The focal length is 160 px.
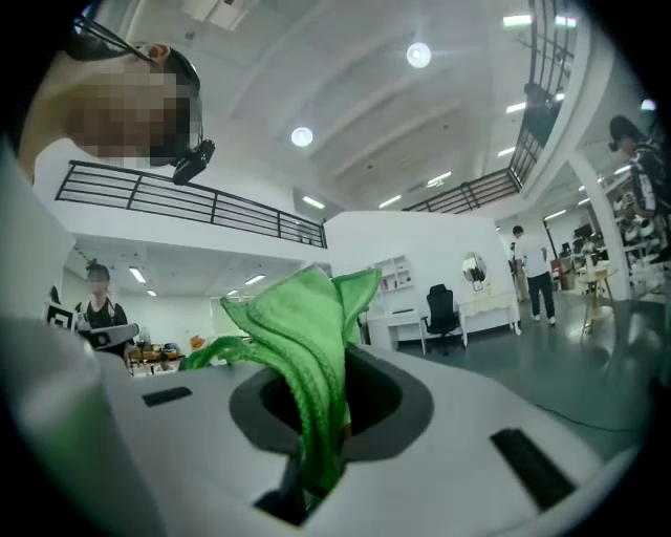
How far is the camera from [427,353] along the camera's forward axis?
2177mm

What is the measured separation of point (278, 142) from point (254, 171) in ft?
4.651

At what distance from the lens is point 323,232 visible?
14.997 ft

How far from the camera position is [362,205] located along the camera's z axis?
7216 mm

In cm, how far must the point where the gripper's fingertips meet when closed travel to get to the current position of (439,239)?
329.5

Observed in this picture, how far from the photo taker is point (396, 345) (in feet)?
9.164

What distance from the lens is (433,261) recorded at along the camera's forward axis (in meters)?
2.708

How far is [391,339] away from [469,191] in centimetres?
448.8

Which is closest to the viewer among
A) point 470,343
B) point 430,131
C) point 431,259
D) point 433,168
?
point 470,343

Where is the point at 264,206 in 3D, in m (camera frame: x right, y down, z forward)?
(-1.564, -1.314, 3.216)

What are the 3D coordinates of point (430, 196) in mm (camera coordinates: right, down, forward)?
(4616, -3320, 6607)

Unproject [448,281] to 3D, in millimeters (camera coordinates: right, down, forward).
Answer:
(2078, 303, 2525)

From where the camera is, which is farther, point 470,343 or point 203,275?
point 203,275

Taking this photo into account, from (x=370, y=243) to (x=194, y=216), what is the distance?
11.695 ft

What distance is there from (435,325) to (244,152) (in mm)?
5468

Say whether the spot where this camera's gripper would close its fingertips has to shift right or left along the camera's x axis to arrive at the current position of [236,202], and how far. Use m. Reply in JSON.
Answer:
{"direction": "left", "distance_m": 2.038}

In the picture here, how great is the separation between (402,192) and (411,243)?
509.7 centimetres

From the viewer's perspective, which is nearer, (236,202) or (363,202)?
(236,202)

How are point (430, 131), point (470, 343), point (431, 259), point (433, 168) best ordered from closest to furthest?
1. point (470, 343)
2. point (431, 259)
3. point (430, 131)
4. point (433, 168)

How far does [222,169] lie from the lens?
272.0 cm

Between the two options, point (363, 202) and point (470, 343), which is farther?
point (363, 202)

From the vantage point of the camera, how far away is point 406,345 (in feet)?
9.209

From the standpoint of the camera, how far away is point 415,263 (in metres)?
2.904

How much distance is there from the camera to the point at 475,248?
7.452 feet

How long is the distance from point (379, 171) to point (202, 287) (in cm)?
777.6

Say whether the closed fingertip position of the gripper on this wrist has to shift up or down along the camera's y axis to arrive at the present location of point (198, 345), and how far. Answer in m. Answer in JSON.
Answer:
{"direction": "down", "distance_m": 3.133}

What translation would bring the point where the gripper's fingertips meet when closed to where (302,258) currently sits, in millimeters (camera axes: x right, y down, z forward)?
(-742, -205, 3462)
